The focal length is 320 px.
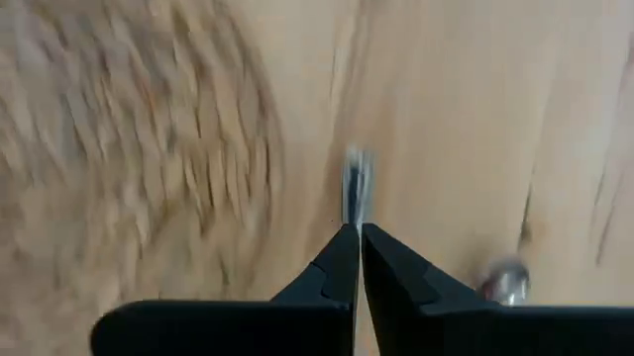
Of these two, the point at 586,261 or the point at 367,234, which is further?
the point at 586,261

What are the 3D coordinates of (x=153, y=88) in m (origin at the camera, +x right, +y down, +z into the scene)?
(-0.106, -0.059, 0.202)

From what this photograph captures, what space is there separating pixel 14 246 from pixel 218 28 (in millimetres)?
194

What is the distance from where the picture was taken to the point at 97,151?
20.4 centimetres

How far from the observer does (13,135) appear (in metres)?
0.200

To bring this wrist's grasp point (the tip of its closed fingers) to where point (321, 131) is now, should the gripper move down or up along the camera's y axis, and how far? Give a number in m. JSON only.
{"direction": "up", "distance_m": 0.053}

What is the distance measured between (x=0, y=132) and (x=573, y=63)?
382 millimetres

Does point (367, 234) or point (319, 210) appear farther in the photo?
point (319, 210)

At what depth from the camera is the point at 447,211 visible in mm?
229

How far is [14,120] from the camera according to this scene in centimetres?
19.9

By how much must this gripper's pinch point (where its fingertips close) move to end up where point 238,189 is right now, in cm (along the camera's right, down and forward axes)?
(-6.4, -1.3, 10.2)

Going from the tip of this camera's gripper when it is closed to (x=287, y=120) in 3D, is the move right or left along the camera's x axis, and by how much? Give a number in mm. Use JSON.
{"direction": "left", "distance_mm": 31}

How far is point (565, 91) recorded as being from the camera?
224mm

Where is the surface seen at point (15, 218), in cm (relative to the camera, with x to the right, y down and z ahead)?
(-19.6, 2.4, 20.5)

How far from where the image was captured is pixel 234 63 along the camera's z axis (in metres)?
0.204

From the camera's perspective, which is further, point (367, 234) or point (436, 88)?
point (436, 88)

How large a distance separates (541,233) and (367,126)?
153 millimetres

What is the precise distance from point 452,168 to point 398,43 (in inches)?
3.70

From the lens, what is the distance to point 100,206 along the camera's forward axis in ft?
0.679

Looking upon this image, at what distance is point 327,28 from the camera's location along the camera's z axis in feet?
0.694

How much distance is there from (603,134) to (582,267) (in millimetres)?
99

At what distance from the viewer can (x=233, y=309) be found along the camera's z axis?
3.4cm

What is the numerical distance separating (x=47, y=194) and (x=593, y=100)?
1.237 ft

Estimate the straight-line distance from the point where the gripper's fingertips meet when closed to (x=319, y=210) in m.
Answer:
0.114

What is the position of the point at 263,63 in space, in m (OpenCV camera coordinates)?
(-0.037, -0.075, 0.206)
